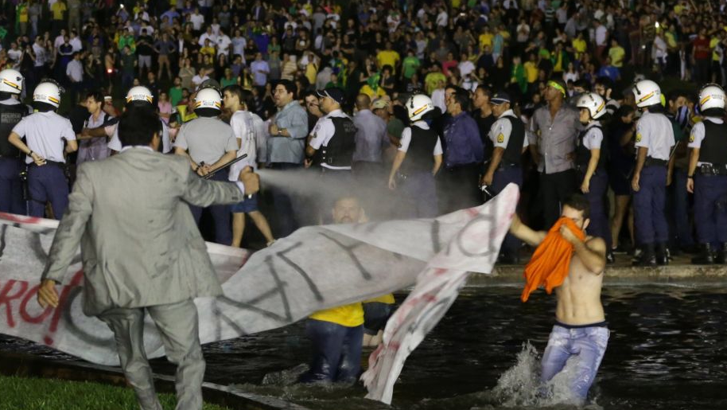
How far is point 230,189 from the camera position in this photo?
6.72 m

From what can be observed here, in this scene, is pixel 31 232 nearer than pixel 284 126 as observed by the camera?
Yes

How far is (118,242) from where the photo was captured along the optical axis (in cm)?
643

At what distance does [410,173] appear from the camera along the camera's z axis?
579 inches

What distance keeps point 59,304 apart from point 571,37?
78.2 ft

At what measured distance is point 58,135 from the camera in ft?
43.7

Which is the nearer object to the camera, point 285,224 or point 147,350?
point 147,350

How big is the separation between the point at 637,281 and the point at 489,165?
6.37 ft

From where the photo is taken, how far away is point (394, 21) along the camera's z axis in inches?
1271

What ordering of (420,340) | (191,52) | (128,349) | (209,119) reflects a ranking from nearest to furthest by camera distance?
(128,349) → (420,340) → (209,119) → (191,52)

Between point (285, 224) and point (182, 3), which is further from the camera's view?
point (182, 3)

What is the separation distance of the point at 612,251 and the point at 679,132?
1.62 meters

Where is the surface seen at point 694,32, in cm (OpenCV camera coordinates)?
(736, -383, 3100)

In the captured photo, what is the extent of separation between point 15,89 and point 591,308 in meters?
7.50

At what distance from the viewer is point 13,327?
8.96 metres

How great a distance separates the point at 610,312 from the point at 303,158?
4.59m

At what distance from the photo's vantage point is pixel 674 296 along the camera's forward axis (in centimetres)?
1323

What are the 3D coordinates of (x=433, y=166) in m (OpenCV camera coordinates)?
(0.73, -0.40, 14.69)

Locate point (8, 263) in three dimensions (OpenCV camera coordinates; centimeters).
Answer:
(-241, 39, 941)

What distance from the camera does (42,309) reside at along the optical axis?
9020 mm

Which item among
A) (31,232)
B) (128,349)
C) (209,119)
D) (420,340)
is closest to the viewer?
(128,349)

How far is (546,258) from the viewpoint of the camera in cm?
820

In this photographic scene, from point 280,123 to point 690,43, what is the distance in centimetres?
1746
